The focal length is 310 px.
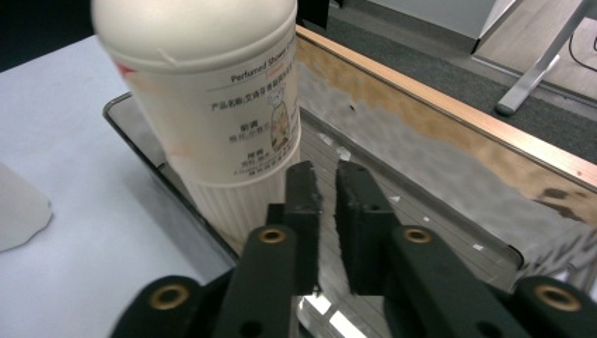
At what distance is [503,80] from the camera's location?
1.292 m

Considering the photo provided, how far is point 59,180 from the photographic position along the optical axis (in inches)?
10.26

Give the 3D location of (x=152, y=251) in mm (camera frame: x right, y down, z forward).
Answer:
(-105, 60, 220)

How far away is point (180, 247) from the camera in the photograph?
22.2cm

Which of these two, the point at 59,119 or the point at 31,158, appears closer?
the point at 31,158

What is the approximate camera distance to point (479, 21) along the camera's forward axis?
4.333 feet

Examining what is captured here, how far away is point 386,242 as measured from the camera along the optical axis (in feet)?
0.241

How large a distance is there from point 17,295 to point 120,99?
0.488 ft

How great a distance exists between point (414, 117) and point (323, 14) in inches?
54.62

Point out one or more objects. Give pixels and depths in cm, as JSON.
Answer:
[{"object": "bottle", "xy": [211, 99], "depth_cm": 9.6}]

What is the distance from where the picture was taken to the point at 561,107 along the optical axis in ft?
3.885

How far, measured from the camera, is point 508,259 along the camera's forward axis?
20.8 cm

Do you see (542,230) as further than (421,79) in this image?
No

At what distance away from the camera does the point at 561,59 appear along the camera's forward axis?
4.466 feet

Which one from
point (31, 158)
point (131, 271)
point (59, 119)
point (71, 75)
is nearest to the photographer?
point (131, 271)

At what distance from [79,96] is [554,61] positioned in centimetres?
165.8

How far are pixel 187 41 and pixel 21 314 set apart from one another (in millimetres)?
228

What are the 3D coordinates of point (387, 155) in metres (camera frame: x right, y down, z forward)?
(0.075, -0.011, 0.257)
